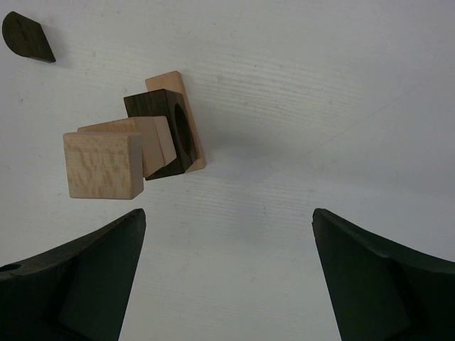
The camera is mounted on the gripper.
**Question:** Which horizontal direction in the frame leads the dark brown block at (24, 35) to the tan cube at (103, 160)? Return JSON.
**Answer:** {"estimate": "right"}

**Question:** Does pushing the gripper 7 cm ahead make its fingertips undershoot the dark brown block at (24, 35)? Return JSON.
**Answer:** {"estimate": true}

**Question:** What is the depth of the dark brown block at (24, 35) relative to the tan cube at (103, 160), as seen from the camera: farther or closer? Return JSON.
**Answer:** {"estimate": "farther"}

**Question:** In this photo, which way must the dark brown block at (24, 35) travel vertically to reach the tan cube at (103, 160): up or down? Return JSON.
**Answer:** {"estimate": "down"}

